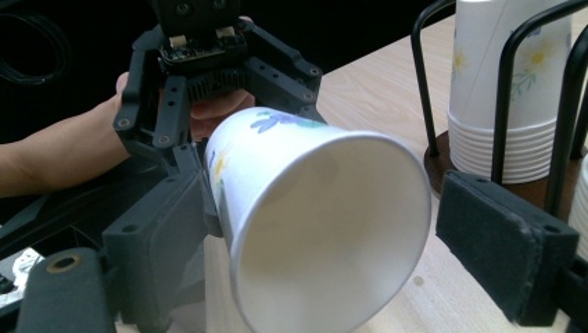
- Let me know whether the surface at (x=271, y=100) is farther from the camera than 8 centimeters.
- yes
- Estimate how far from the lens the surface at (x=361, y=125) is. Use a full sentence.
- Seen from the camera, the surface at (x=361, y=125) lies at a depth of 36.3 centimeters.
- How far is it from the surface at (x=301, y=88) over to the surface at (x=21, y=168)? Use a full sentence.
- A straight line from the surface at (x=301, y=88) to the surface at (x=21, y=168) would be 37.2 centimeters long.
- Work out how much farther the surface at (x=301, y=88) lies from the camera than the surface at (x=284, y=114) does. Use a full sentence.
- The front-to-back separation from the surface at (x=284, y=114) back to the surface at (x=301, y=88) is 5.6 centimeters.
